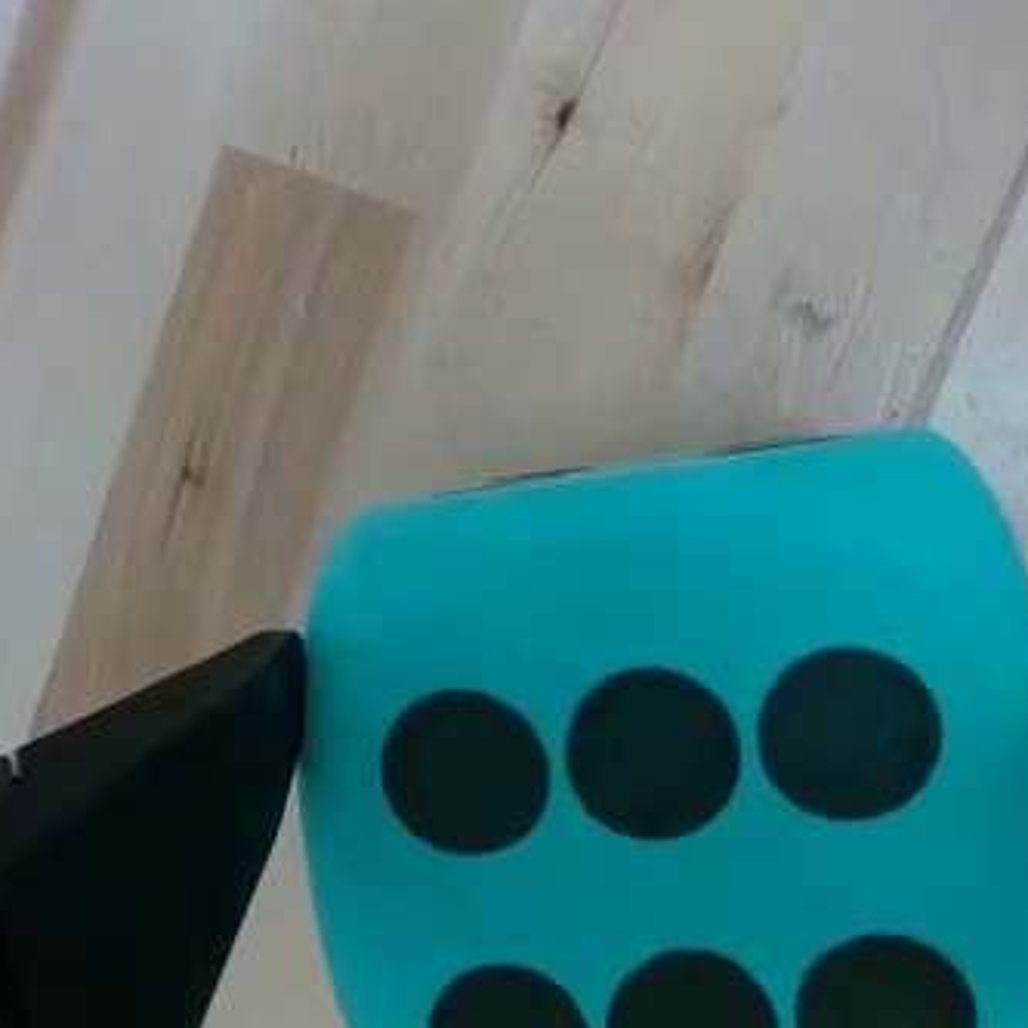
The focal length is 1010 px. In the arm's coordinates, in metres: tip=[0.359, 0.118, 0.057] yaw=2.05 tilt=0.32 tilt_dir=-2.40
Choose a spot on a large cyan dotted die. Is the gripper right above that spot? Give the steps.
Large cyan dotted die: pixel (686, 782)
Spot straight below the gripper: (677, 678)
Gap right in the image ≈ 0.000 m
Gap up in the image ≈ -0.008 m
Image right, in the arm's axes = (cos(yaw), sin(yaw)) = (cos(2.05), sin(2.05)) = (-0.461, 0.887)
Image up, in the arm's axes = (-sin(yaw), cos(yaw)) = (-0.887, -0.461)
Move = gap right × image right + gap up × image up = 0.000 × (-0.461, 0.887) + (-0.008) × (-0.887, -0.461) = (0.007, 0.004) m
Target = tip + move = (0.359, 0.118) + (0.007, 0.004) = (0.366, 0.122) m
Length of the move = √(0.007² + 0.004²) = 0.008 m
Lined up (within 0.02 m)? 0.008 < 0.02, so yes
